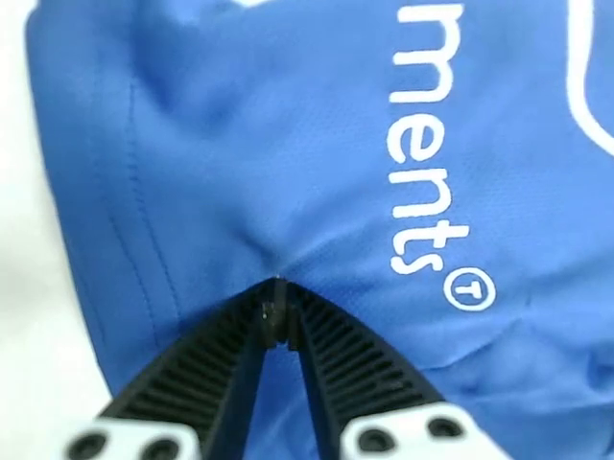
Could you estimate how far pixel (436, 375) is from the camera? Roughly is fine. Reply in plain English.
Depth: 6in.
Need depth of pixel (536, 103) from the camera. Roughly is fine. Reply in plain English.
About 5in.
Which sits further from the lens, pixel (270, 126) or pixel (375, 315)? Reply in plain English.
Pixel (375, 315), it's more distant.
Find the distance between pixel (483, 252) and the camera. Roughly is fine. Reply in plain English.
The depth is 5in.
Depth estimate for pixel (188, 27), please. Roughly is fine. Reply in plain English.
That's 4in.
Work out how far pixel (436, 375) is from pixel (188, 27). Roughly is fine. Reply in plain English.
Around 5in, point to point.
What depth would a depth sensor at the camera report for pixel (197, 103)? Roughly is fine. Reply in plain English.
Pixel (197, 103) sits about 4in away.
